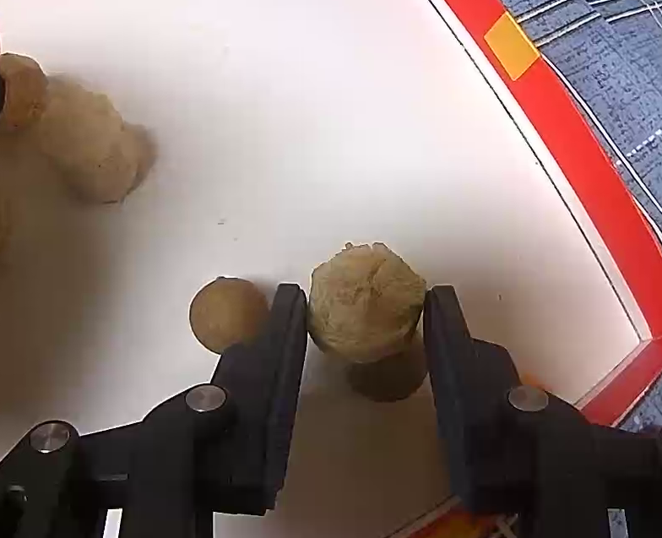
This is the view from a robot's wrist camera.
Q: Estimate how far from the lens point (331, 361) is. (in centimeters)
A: It's 15.3 cm away.
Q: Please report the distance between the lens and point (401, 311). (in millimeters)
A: Approximately 111 mm.
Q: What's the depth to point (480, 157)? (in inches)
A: Estimated at 7.4 in.
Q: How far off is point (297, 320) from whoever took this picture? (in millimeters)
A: About 107 mm from the camera.
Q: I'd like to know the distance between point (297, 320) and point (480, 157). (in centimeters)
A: My estimate is 11.6 cm.
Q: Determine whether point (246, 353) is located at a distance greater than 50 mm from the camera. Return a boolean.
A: True
